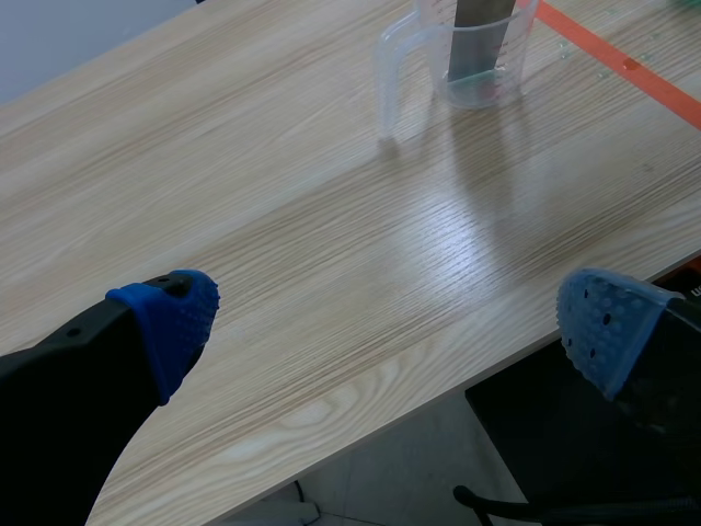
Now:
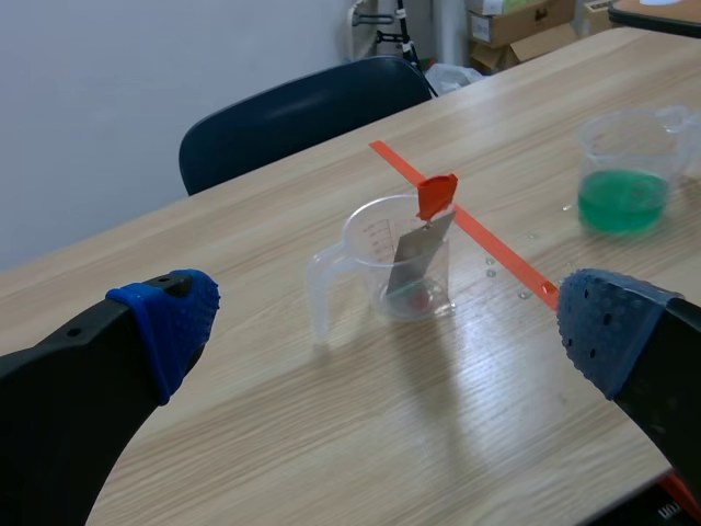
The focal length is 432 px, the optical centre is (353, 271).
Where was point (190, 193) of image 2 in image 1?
[198, 2]
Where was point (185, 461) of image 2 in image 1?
[268, 254]
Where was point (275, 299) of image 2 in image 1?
[326, 101]
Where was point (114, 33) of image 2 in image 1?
out of view
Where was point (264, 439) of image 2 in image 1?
[344, 228]
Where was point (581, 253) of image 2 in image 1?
[667, 26]
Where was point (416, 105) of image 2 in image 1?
out of view
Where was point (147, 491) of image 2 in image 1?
[236, 281]
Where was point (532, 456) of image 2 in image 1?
[619, 219]
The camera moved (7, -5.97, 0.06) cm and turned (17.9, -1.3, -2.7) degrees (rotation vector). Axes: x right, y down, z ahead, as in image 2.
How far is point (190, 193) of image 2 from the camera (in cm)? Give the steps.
Match in image 1: (198, 2)
Lens distortion: small
With the camera's turn undone = (198, 2) rotated by (-17.9, 1.3, 2.7) degrees = (236, 159)
Disparity in x = 236 − 190 = 46 px
Pixels from centre = 236 − 353 = -117 px
Depth = (focal length × move right − pixels from centre × move ahead) ÷ disparity = (432 × 7 − (-117) × 0.06) ÷ 46 = (3024 − (-7.02)) ÷ 46 = 3031.02 ÷ 46 = 65.9 cm
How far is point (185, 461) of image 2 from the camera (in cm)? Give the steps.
Match in image 1: (268, 254)
Lens distortion: small
With the camera's turn undone = (268, 254) rotated by (-17.9, 1.3, 2.7) degrees = (273, 388)
Disparity in x = 273 − 185 = 88 px
Pixels from centre = 273 − 353 = -80 px
Depth = (focal length × move right − pixels from centre × move ahead) ÷ disparity = (432 × 7 − (-80) × 0.06) ÷ 88 = (3024 − (-4.8)) ÷ 88 = 3028.8 ÷ 88 = 34.4 cm
